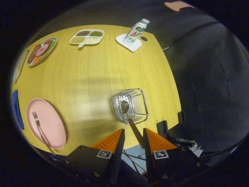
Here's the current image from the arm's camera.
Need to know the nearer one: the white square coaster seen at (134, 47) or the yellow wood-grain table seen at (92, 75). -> the yellow wood-grain table
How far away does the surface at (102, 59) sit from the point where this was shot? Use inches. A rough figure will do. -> 13 inches
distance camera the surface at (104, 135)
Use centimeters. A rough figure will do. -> 28 centimeters
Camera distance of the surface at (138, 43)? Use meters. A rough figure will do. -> 0.43 meters
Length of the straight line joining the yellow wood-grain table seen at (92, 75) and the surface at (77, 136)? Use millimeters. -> 270 millimeters
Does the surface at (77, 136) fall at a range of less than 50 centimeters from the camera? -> yes
